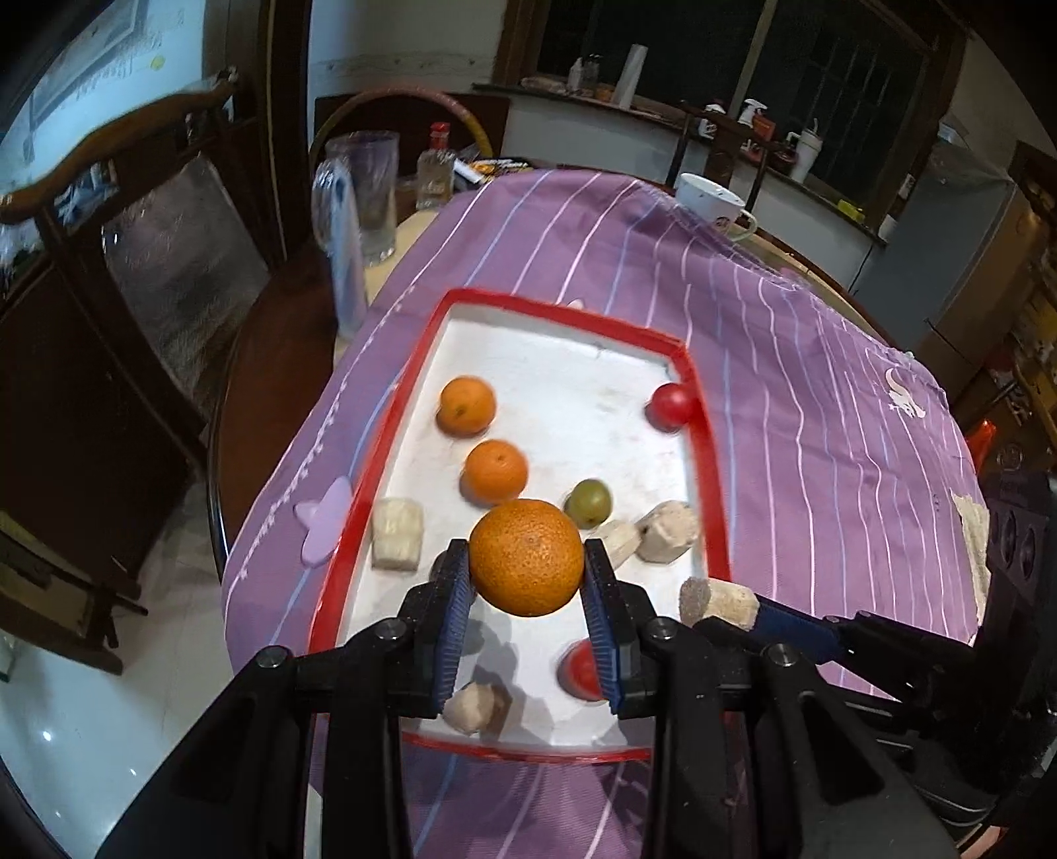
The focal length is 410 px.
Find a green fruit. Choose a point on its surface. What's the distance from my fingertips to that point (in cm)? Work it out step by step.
Where the fingertips would meet: at (525, 550), depth: about 13.1 cm
Green fruit: at (588, 505), depth: about 22.1 cm
Ahead = object depth - fingertip depth = 22.1 - 13.1 = 9.0 cm
Right of the fingertips: about 3.5 cm
Down from the fingertips: about -0.1 cm
Straight-line distance = sqrt(ahead^2 + right^2 + down^2) = sqrt(9.0^2 + 3.5^2 + (-0.1)^2) = 9.7 cm
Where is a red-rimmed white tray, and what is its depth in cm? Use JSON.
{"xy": [574, 377], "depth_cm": 30.4}
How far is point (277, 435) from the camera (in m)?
0.267
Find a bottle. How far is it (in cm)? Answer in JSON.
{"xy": [438, 159], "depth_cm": 45.5}
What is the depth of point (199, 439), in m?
0.439
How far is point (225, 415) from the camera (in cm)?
26.8
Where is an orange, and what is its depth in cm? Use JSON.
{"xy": [526, 550], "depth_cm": 10.4}
